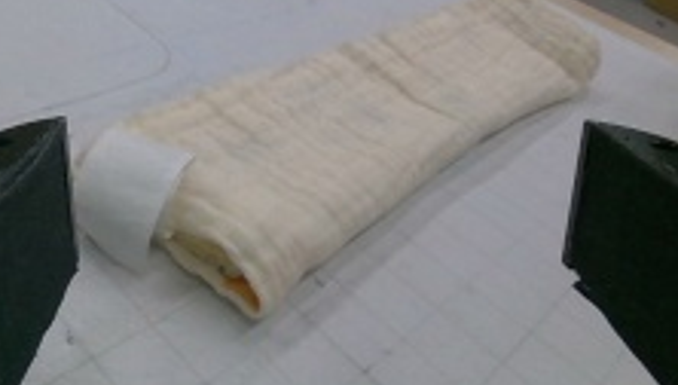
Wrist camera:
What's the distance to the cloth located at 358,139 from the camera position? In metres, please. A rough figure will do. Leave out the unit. 0.25
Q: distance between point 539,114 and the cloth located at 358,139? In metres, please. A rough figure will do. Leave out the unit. 0.14
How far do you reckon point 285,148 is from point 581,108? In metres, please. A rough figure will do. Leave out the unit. 0.21
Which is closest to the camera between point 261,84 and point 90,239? point 90,239
